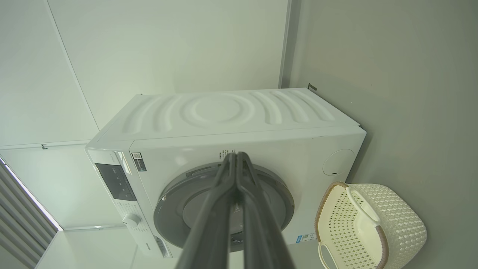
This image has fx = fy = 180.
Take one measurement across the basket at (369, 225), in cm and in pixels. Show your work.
True size ≈ 30.1 cm
Endpoints: (314, 225), (424, 225)
Apparent size = 424 - 314 = 110 px
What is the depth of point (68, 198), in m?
1.268
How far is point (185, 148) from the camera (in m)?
0.477
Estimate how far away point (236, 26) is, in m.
0.926
